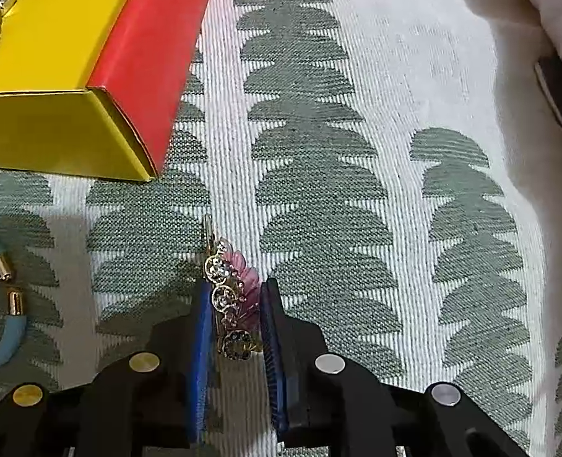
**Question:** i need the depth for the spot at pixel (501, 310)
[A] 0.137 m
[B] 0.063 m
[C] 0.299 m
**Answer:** A

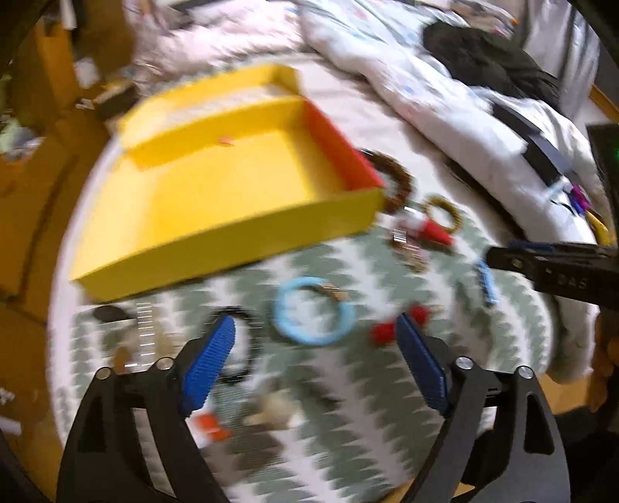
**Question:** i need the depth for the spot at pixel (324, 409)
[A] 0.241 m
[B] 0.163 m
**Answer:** B

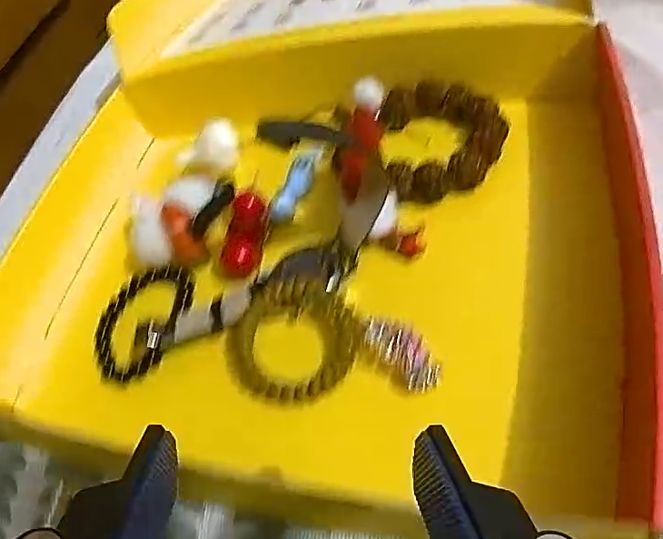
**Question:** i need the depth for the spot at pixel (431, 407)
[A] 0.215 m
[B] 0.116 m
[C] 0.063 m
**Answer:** A

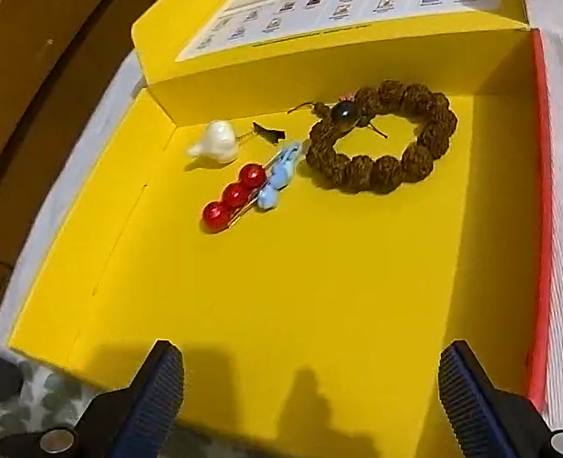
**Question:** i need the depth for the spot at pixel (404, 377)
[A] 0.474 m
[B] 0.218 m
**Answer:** B

